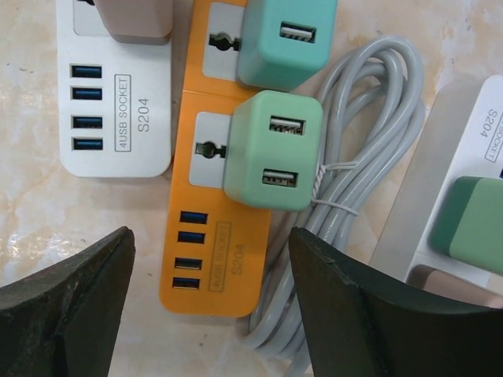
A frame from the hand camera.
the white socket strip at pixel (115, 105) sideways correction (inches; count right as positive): -1.7
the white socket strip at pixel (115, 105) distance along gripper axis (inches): 1.7
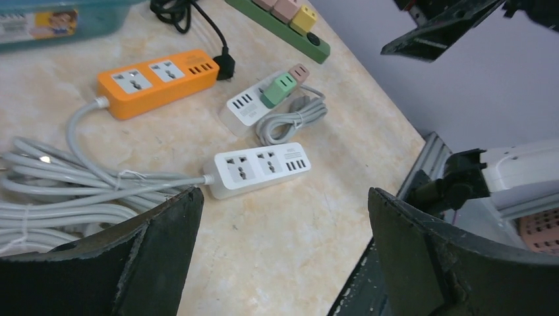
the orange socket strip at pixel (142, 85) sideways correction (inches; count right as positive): -6.6
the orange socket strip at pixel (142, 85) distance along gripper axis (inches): 7.9
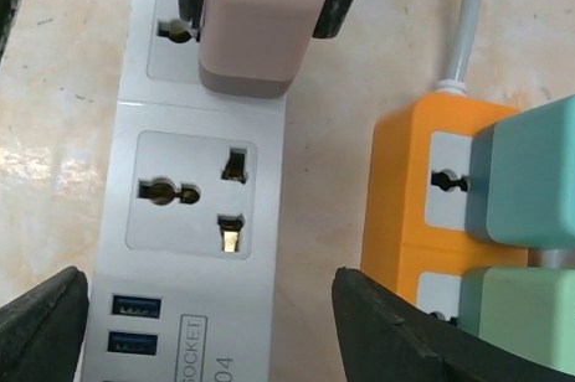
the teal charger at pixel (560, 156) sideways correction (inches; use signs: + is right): +3.7
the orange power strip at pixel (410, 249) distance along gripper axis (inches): 1.0
